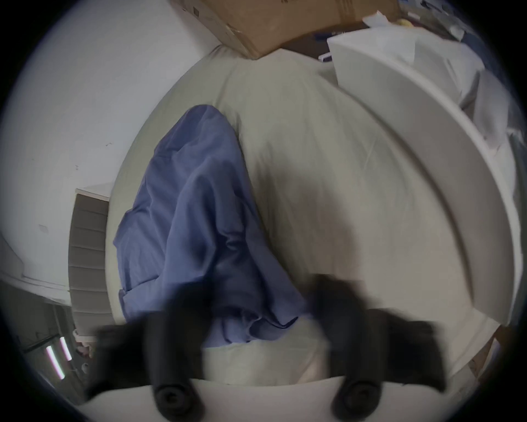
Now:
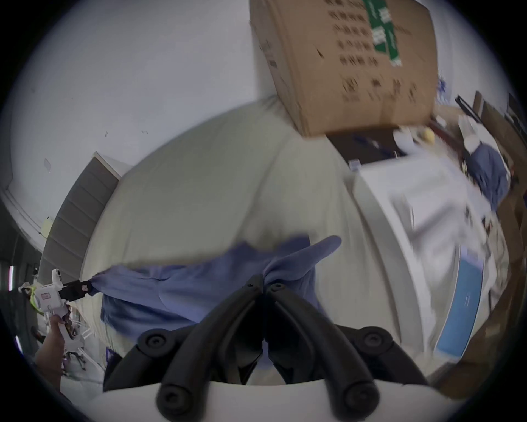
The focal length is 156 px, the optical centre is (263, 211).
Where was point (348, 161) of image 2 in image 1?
[317, 57]
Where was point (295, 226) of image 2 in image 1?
[262, 155]
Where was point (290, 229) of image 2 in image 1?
[256, 162]
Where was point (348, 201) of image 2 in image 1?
[334, 94]
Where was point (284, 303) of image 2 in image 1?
on the gripper
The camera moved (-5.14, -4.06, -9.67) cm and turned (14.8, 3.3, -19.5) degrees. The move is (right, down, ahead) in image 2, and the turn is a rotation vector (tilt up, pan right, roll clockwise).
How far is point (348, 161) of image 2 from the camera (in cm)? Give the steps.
In image 1: (317, 57)
Lens distortion: too large to triangulate
Estimated depth ≈ 30.2 cm
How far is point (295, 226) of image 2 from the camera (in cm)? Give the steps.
In image 1: (262, 155)
Lens distortion: small
Corrected for the turn = (262, 155) rotated by (-14.8, -3.3, 19.5) degrees = (265, 198)
Shift in x = 265 − 295 = -30 px
Pixels from centre = 265 − 263 = 2 px
Depth = (focal length × move right − pixels from centre × move ahead) / shift = (156 × (-5.14) − 2 × (-9.67)) / (-30) = (-801.84 − (-19.34)) / (-30) = -782.5 / (-30) = 26.1 cm
